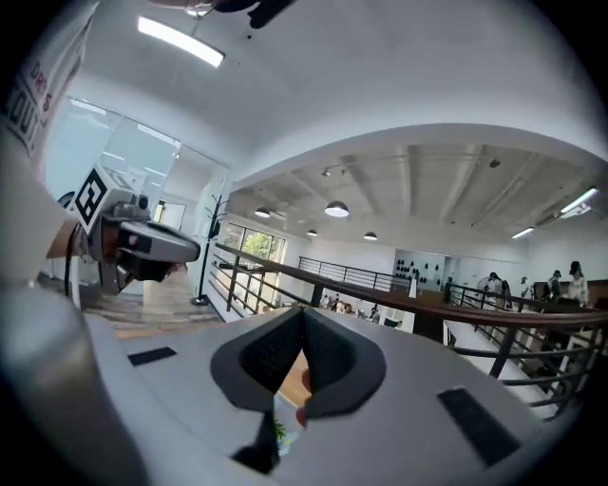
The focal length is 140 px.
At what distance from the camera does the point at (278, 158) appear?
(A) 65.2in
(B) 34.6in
A
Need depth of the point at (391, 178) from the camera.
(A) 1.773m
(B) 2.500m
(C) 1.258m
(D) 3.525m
D
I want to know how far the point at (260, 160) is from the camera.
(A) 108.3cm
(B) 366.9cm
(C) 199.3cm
C
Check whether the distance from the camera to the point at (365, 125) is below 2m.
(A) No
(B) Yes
B
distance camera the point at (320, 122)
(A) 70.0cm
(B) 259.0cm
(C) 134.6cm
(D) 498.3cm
C
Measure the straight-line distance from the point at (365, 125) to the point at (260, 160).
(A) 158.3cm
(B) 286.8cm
A
